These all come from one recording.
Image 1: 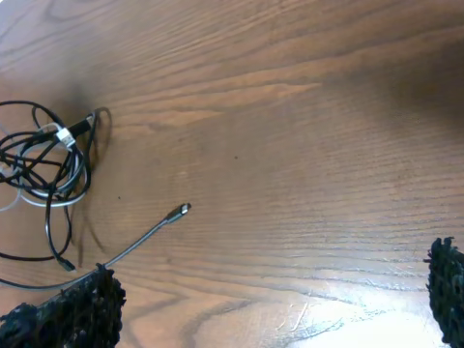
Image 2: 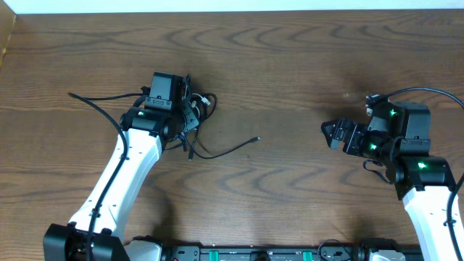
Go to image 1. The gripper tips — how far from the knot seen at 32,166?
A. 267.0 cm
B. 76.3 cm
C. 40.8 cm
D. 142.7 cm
C. 40.8 cm
